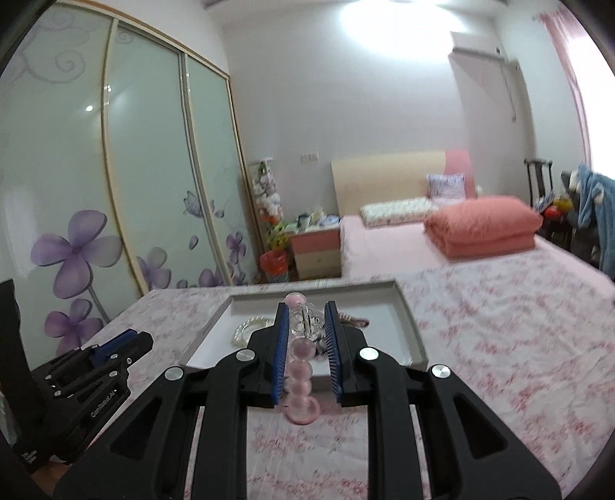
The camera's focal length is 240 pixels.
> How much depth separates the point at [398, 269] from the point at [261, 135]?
3.4 feet
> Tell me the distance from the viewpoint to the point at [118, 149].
2.7 feet
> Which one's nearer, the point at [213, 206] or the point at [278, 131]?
The point at [213, 206]
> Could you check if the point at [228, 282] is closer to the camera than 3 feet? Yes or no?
No
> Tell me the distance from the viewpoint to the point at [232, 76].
6.6 feet
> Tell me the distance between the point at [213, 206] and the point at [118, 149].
3.0 feet
